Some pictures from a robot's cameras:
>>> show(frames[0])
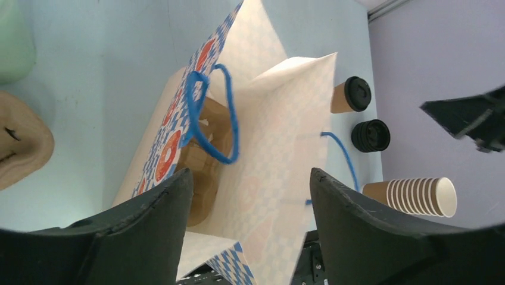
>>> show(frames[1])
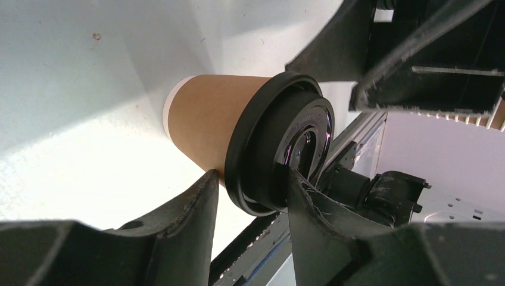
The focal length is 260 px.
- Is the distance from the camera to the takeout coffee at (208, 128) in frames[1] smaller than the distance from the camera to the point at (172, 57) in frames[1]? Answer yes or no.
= yes
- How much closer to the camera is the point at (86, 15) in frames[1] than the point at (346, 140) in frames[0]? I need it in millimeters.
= 595
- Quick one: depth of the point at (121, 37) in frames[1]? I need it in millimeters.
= 148
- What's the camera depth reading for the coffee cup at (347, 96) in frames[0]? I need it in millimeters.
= 605
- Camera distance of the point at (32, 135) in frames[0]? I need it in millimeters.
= 303
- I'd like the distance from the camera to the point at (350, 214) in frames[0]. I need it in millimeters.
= 89
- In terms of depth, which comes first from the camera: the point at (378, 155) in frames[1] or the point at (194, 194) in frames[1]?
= point at (194, 194) in frames[1]
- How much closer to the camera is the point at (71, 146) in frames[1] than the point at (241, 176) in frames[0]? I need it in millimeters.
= 229
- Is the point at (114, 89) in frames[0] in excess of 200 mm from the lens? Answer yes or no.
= yes
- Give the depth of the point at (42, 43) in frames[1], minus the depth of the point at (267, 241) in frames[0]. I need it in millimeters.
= -148
